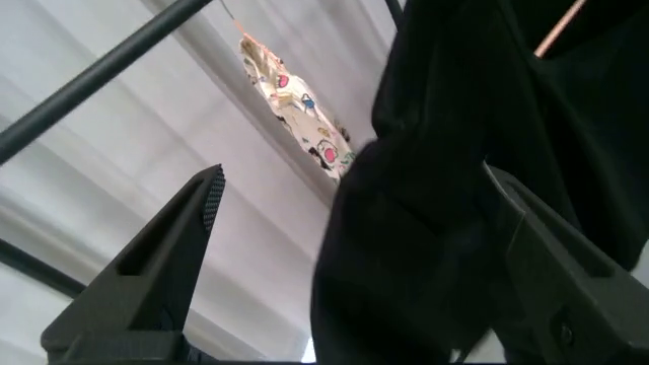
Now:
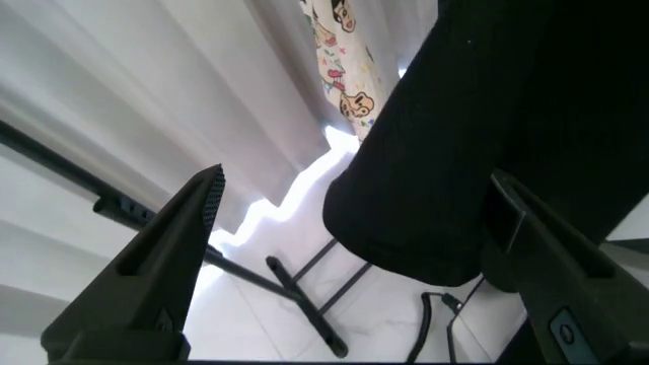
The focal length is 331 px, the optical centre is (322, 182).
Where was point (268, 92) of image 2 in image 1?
[313, 226]
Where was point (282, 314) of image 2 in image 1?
out of view
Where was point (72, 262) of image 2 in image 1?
out of view
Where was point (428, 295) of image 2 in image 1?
out of view
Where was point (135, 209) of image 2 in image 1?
[201, 361]
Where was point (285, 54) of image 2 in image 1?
[324, 191]
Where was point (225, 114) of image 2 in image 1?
[277, 251]
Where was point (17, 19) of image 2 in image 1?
[123, 210]
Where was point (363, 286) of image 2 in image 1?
out of view
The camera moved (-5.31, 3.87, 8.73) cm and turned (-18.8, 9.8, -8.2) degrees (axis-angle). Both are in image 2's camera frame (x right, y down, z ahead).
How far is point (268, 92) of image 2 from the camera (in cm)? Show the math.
Same point in image 1: (313, 226)
Lens distortion: small
With the camera's turn undone = (313, 226) rotated by (18.8, -9.8, 8.2) degrees = (256, 110)
Shift in y = 110 - 92 = 18 px
Pixels from centre = 110 - 182 = -72 px
Depth = (focal length · move down - pixels from centre · move ahead) / shift = (331 · 3.87 - (-72) · 8.73) / 18 = (1280.97 - (-628.56)) / 18 = 1909.53 / 18 = 106.1 cm
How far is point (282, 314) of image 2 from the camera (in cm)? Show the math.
Same point in image 1: out of view, so can't triangulate
Depth by eye ≈ 103.4 cm
